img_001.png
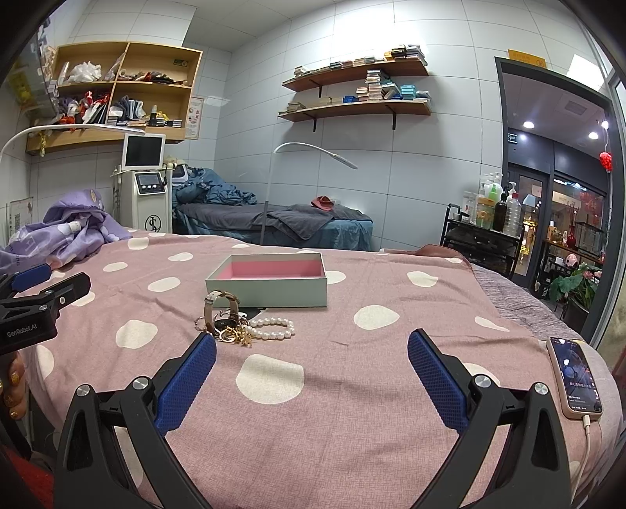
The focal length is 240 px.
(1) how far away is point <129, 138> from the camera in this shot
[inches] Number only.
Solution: 45.4
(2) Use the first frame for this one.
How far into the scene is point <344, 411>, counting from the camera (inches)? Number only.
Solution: 6.8
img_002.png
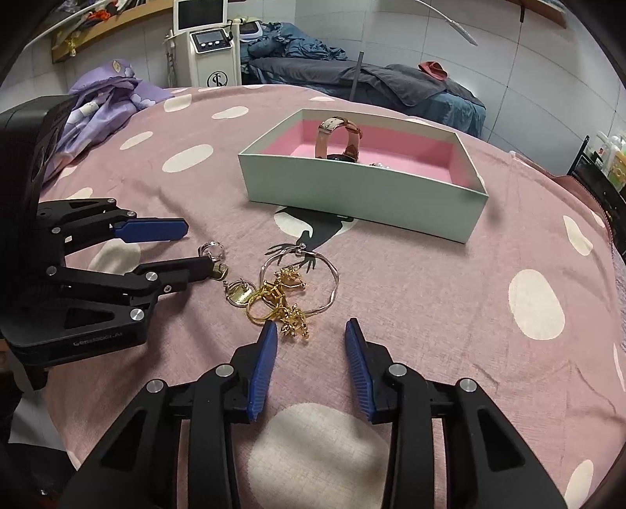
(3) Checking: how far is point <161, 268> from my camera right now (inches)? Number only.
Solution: 4.6
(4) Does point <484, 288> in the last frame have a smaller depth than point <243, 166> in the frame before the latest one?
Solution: Yes
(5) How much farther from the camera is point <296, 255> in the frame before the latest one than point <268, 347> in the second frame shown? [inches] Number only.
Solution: 16.0
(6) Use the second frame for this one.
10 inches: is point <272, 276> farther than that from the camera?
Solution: No
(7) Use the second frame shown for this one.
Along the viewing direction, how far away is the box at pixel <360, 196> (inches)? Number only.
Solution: 6.8
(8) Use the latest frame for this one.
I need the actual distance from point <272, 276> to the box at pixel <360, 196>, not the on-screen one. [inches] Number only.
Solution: 3.4
